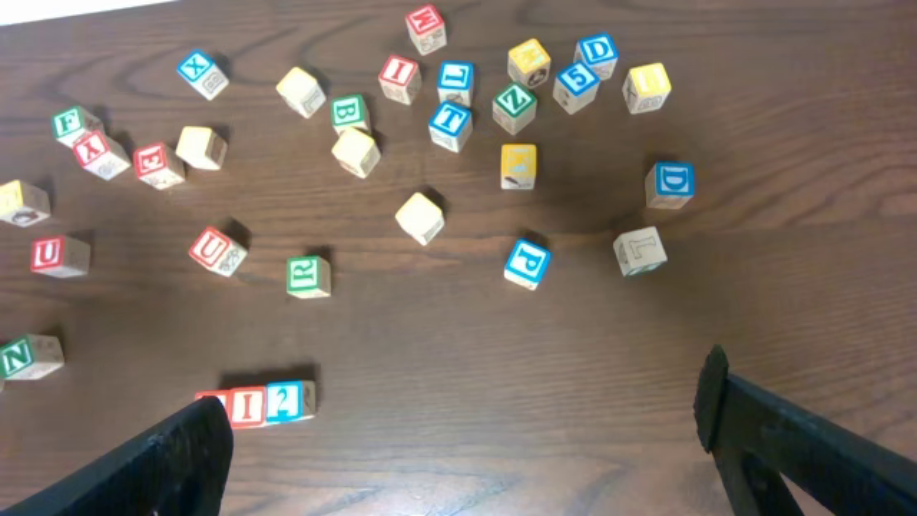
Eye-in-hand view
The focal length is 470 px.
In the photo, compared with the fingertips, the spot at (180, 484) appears lower.
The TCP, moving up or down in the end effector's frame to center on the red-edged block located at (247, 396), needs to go 18.7 cm down.
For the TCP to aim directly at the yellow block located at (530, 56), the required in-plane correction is 6.9 cm right and 6.1 cm up.
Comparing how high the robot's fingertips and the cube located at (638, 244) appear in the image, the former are lower.
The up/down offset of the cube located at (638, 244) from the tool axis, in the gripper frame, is 7.7 cm down.
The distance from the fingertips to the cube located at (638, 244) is 32.4 cm.
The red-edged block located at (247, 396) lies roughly 33.4 cm from the fingertips.
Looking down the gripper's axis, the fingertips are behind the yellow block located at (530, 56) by 40.3 cm.
